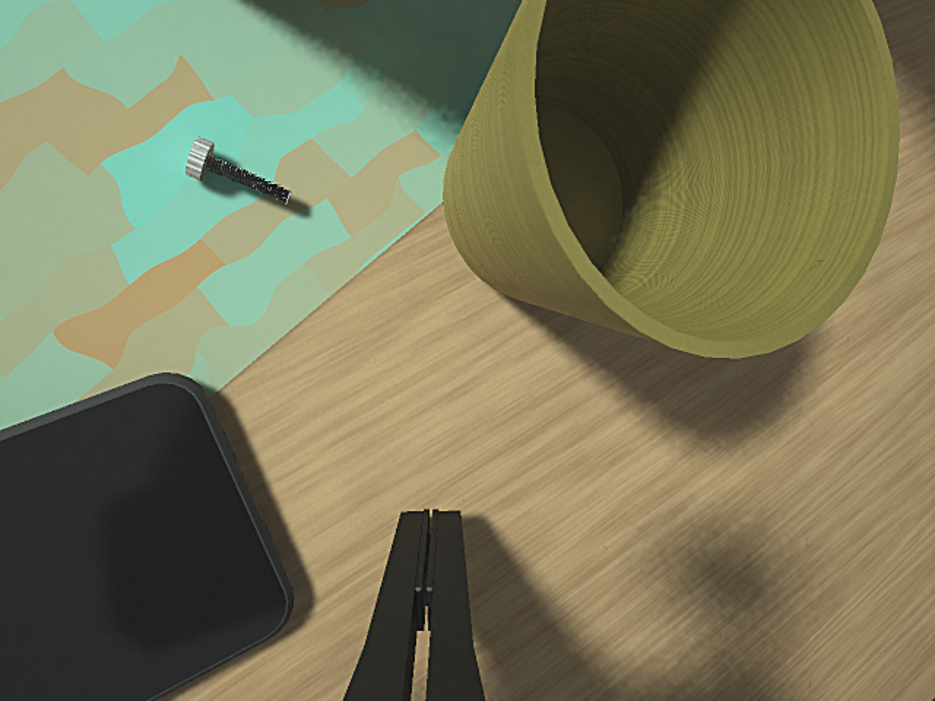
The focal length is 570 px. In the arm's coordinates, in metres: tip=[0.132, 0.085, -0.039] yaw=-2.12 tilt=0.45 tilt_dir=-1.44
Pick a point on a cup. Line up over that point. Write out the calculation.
Cup: pixel (681, 165)
Going straight down, the gripper lands at: (423, 517)
Error right in the picture ≈ 0.069 m
Error up in the picture ≈ 0.098 m
Picture right, in the arm's axes = (cos(yaw), sin(yaw)) = (cos(-2.12), sin(-2.12)) = (-0.522, -0.853)
Picture up, in the arm's axes = (-sin(yaw), cos(yaw)) = (0.853, -0.522)
Move = error right × picture right + error up × picture up = 0.069 × (-0.522, -0.853) + 0.098 × (0.853, -0.522) = (0.048, -0.110) m
Target = tip + move = (0.132, 0.085) + (0.048, -0.110) = (0.180, -0.025) m
Length of the move = √(0.048² + (-0.110)²) = 0.120 m
Lined up before moving (within 0.02 m)? 0.120 ≥ 0.02, so no
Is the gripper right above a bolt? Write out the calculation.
Bolt: pixel (228, 171)
Going straight down, the gripper lands at: (423, 517)
Error right in the picture ≈ -0.048 m
Error up in the picture ≈ 0.092 m
Picture right, in the arm's axes = (cos(yaw), sin(yaw)) = (cos(-2.12), sin(-2.12)) = (-0.522, -0.853)
Picture up, in the arm's axes = (-sin(yaw), cos(yaw)) = (0.853, -0.522)
Move = error right × picture right + error up × picture up = -0.048 × (-0.522, -0.853) + 0.092 × (0.853, -0.522) = (0.104, -0.007) m
Target = tip + move = (0.132, 0.085) + (0.104, -0.007) = (0.236, 0.078) m
Length of the move = √(0.104² + (-0.007)²) = 0.104 m
Lined up (within 0.02 m)? 0.104 ≥ 0.02, so no
